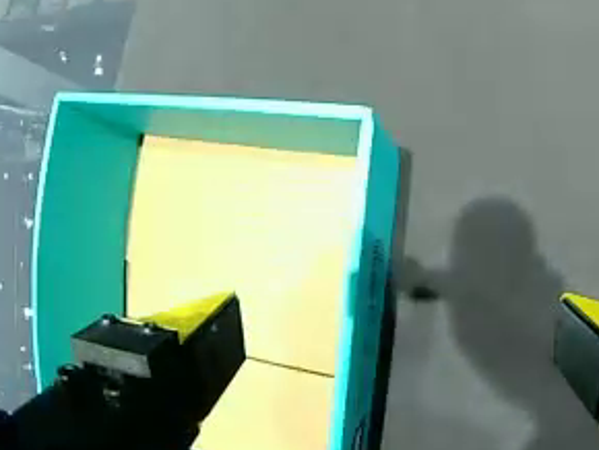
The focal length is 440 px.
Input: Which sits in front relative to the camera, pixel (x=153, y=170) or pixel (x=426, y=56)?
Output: I'd say pixel (x=426, y=56).
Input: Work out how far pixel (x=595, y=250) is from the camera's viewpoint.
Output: Roughly 0.322 m from the viewpoint.
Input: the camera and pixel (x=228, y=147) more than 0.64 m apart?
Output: No.
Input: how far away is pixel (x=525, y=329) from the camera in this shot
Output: Somewhere near 0.345 m.
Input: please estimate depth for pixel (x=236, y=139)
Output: Its depth is about 0.398 m.
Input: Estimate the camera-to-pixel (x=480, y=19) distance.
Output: That's 0.359 m.
